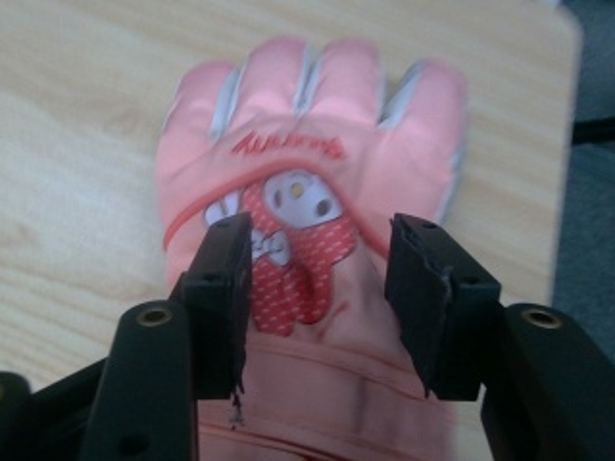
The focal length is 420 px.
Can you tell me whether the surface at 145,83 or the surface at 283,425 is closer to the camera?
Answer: surface at 283,425
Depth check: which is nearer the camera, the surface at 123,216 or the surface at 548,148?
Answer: surface at 123,216
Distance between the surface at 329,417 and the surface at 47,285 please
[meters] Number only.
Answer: 0.110
